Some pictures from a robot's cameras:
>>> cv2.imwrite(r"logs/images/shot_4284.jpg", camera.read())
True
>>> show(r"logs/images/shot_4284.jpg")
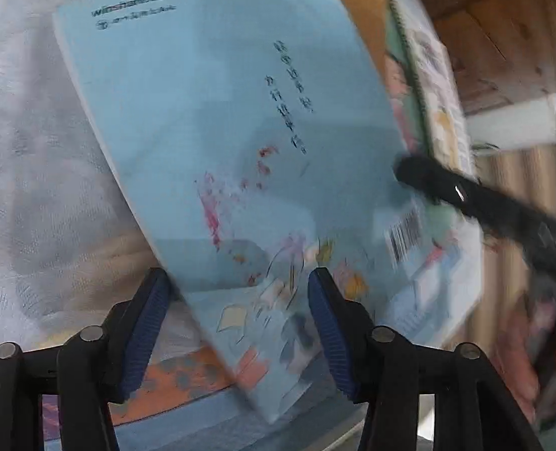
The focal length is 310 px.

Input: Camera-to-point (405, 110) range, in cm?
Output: 20.1
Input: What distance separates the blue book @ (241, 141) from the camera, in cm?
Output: 11.5
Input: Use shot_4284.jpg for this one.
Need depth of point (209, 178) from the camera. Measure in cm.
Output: 10.9
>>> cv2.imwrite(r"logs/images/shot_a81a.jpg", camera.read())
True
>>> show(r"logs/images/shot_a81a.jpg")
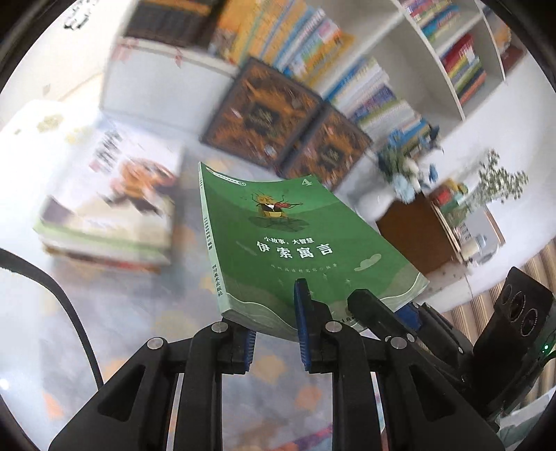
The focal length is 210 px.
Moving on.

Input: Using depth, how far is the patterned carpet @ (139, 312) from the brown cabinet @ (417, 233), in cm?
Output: 81.5
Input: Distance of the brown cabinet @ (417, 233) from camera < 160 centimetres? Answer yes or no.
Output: Yes.
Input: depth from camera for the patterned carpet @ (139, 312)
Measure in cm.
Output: 20.9
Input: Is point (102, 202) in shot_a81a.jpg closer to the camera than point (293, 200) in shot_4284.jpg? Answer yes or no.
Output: No.
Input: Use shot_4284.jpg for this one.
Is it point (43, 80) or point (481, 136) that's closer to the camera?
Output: point (43, 80)
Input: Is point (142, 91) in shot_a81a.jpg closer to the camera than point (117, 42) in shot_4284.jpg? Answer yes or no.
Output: No.
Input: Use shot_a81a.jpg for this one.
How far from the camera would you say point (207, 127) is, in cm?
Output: 42.9
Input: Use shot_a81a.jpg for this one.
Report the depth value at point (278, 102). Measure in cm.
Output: 40.8
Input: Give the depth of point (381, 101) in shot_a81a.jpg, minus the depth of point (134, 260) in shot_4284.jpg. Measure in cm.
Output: 41.3
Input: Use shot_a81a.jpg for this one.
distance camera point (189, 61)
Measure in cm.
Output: 31.1
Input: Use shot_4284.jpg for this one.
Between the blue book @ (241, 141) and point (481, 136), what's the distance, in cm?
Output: 165.2
